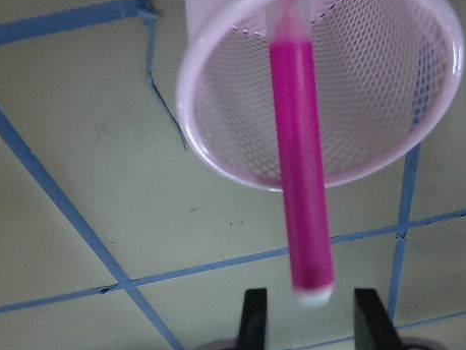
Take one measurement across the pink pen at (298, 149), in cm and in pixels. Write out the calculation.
Actual span ≈ 1.3 cm
Edges: (277, 152), (322, 147)
Apparent span = √((322 - 277)² + (152 - 147)²) = 45 px
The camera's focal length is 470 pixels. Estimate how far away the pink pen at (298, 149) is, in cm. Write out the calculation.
Distance from the camera = focal length · actual span / apparent span = 470 · 1.3 / 45 = 13.6 cm
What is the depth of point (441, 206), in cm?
39.2
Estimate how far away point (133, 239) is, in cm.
35.6
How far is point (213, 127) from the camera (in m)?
0.163
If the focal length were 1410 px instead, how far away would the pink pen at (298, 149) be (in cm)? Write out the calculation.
Distance from the camera = focal length · actual span / apparent span = 1410 · 1.3 / 45 = 40.7 cm
